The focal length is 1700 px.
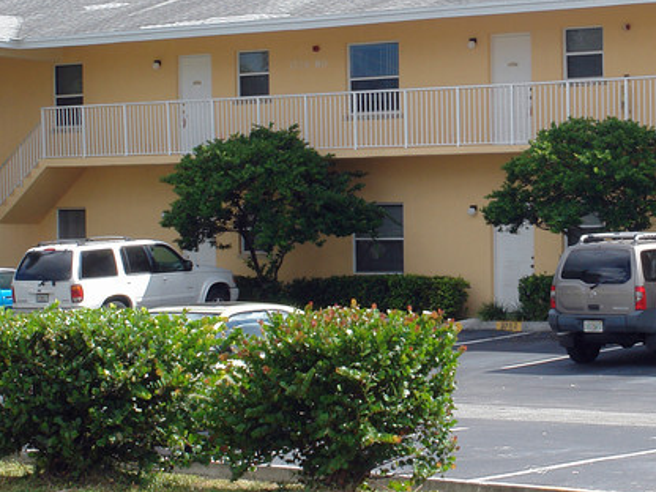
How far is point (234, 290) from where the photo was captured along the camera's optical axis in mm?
30449

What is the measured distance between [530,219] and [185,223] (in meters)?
6.54

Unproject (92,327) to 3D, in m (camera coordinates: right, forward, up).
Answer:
(-1.60, 12.06, -0.55)

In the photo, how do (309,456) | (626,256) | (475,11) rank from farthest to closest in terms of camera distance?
(475,11)
(626,256)
(309,456)

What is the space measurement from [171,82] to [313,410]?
930 inches

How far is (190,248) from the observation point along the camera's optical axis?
2986 cm

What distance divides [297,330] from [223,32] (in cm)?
2091

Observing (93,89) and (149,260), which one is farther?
(93,89)

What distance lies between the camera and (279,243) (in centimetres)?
2905

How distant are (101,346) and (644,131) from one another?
15.3 meters

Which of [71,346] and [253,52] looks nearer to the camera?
[71,346]

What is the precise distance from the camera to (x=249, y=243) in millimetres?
29917

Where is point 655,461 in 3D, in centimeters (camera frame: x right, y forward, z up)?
(259, 1336, -172)

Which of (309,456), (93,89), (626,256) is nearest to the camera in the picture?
(309,456)

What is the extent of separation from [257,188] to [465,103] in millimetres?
3856

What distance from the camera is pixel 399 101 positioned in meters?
30.4

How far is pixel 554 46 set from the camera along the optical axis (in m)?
29.2

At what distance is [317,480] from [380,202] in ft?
66.1

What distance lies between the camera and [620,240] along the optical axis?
22186 mm

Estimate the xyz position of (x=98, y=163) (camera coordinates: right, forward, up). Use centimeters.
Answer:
(-434, 3331, 160)

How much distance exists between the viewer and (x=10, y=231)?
35.6m

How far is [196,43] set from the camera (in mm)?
33741

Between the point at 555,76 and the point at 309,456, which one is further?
the point at 555,76
